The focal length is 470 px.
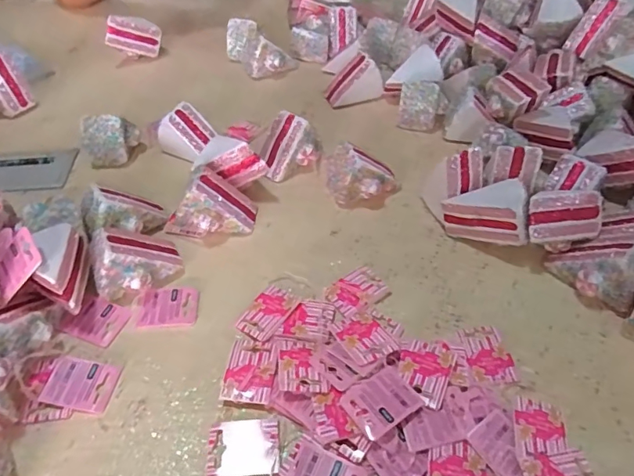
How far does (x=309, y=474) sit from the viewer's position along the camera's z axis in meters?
0.38

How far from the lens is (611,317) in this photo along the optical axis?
495mm

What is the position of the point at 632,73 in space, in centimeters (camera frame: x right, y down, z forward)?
(45.5, -23.8, 67.7)

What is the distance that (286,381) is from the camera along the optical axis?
1.369 feet

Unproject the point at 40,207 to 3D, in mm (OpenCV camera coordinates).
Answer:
(-301, -33, 510)

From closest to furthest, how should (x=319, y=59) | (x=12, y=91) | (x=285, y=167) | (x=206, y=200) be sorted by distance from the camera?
(x=206, y=200)
(x=285, y=167)
(x=12, y=91)
(x=319, y=59)

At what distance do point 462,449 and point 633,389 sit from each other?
189mm

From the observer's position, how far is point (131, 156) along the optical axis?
0.69 meters

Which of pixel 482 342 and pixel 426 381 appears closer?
pixel 426 381

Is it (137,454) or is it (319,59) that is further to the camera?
(319,59)

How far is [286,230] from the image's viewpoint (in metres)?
0.58

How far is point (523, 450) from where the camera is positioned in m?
0.39

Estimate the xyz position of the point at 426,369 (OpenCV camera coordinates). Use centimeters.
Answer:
(10.1, 12.2, 43.2)

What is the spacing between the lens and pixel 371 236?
1.881 ft

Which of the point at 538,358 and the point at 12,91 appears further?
the point at 12,91

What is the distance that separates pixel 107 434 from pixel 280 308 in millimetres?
194

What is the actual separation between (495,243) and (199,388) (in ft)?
1.18

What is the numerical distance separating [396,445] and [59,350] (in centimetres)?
33.5

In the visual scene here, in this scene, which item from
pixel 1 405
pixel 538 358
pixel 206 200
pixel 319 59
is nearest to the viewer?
pixel 1 405

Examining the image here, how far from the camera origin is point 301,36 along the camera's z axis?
853 millimetres

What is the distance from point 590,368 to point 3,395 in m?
0.54

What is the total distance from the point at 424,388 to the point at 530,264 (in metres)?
0.22

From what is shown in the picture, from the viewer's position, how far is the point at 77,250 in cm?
48.8
